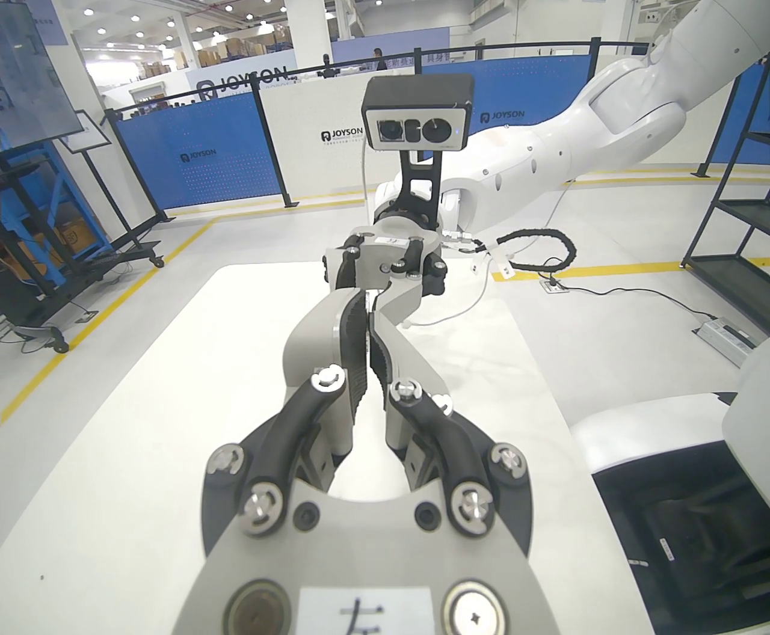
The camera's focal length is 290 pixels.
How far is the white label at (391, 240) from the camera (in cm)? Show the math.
Real size ≈ 2.7 cm
Edge pixels: (375, 239), (408, 243)
Apparent size = √((408 - 375)² + (243 - 239)²) = 33 px
Depth = focal length · real size / apparent size = 290 · 2.7 / 33 = 23.7 cm
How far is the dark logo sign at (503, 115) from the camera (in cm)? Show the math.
Real size ≈ 40.5 cm
Edge pixels: (480, 117), (523, 115)
Apparent size = √((523 - 480)² + (117 - 115)²) = 43 px
Depth = focal length · real size / apparent size = 290 · 40.5 / 43 = 273.1 cm
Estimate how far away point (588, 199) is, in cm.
247.5
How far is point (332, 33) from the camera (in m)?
3.257
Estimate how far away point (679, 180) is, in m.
2.737
